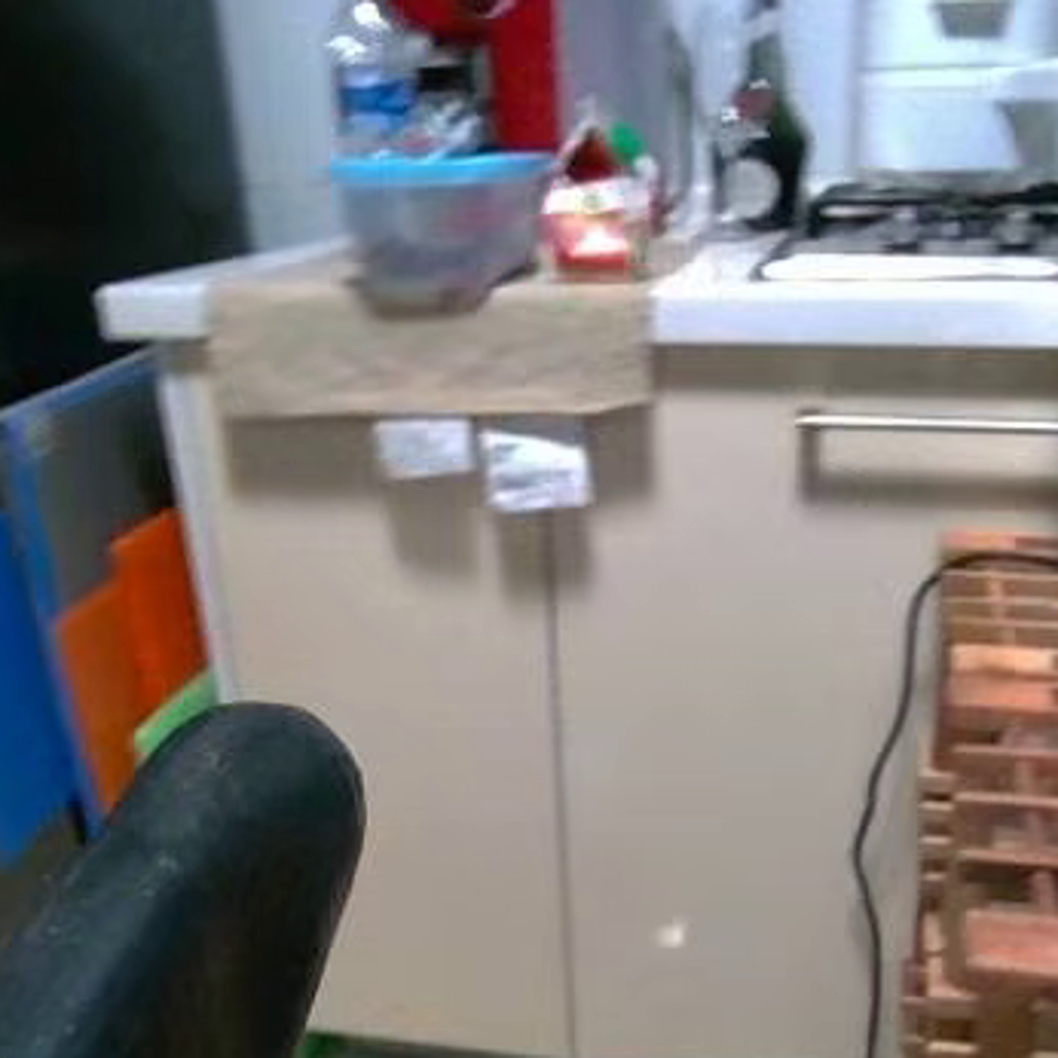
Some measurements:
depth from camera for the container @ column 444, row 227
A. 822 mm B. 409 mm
A.
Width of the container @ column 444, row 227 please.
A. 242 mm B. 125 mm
B.
